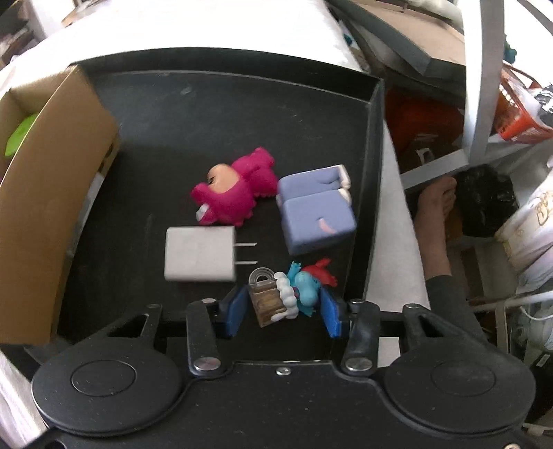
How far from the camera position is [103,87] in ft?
0.650

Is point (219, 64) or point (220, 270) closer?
point (220, 270)

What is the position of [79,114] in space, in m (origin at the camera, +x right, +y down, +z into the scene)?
(-0.146, -0.089, 0.126)

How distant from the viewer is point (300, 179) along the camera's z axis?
14.6cm

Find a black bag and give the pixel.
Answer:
(486, 204)

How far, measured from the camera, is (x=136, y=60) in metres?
0.198

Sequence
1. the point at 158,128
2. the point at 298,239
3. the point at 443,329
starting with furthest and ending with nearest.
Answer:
the point at 158,128
the point at 298,239
the point at 443,329

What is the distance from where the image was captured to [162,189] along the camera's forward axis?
0.184 metres

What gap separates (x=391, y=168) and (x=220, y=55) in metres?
0.192

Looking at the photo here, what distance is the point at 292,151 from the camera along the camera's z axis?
198mm

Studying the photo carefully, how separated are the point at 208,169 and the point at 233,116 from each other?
0.056 meters

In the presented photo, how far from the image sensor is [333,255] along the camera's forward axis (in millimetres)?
168

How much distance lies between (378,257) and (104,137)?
231 mm

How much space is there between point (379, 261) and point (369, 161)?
0.076 meters

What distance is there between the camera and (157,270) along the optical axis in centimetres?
16.5

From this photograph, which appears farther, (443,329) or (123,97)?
(123,97)

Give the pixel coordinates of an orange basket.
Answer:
[521,114]

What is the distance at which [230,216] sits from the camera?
6.22 inches

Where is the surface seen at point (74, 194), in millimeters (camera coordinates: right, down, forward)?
(-151, -32, 140)

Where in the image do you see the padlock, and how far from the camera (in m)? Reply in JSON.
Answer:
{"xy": [266, 300], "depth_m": 0.139}
